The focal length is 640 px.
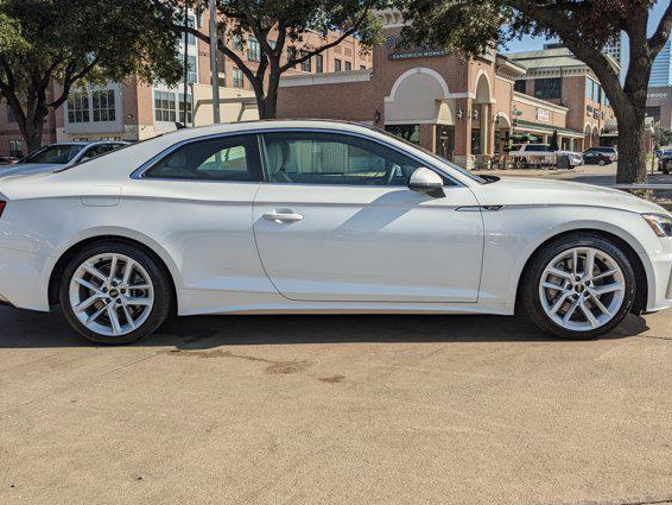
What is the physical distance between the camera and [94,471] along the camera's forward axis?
117 inches

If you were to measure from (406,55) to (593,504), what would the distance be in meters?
42.2

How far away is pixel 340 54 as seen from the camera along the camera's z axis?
75205 mm

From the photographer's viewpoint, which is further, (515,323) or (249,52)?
(249,52)

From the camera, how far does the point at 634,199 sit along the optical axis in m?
5.04

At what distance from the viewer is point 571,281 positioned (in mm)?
4659

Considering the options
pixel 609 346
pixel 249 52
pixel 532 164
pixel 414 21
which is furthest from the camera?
pixel 249 52

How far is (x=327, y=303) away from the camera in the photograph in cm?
469

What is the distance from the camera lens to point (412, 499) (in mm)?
2718

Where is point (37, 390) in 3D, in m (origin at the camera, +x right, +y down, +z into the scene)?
(-1.83, 0.84, 3.93)

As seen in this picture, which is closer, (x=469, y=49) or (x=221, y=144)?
(x=221, y=144)

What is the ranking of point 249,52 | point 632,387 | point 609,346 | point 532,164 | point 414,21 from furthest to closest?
1. point 249,52
2. point 532,164
3. point 414,21
4. point 609,346
5. point 632,387

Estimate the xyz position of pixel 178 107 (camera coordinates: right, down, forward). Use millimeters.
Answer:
(-13176, -12132, 53530)

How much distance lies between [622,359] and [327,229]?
2182 millimetres

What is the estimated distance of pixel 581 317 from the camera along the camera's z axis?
478 cm

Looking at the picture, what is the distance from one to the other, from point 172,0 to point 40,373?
18706 millimetres

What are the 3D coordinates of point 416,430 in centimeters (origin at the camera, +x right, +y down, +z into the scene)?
(41, 91, 333)

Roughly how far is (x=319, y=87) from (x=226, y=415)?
44.6 metres

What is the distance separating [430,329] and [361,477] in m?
2.32

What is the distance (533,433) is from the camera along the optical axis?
3.29 meters

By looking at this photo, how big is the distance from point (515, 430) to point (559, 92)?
267 feet

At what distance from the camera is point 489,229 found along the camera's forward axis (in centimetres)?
459
